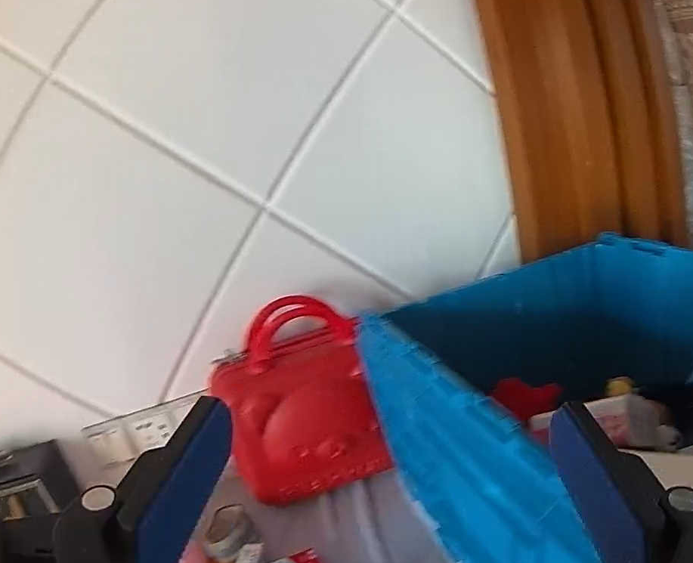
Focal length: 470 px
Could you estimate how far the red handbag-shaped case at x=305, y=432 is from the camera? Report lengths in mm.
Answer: It's 610 mm away.
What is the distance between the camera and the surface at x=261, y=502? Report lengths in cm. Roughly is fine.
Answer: Around 64 cm.
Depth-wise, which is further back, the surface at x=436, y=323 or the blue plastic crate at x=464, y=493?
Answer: The surface at x=436, y=323.
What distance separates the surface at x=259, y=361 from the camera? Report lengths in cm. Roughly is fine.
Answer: It's about 62 cm away.
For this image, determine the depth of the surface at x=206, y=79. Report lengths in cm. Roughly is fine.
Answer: The camera is 64 cm from the surface at x=206, y=79.
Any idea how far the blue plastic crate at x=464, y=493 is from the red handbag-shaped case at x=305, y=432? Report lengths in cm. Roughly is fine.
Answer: I get 32 cm.
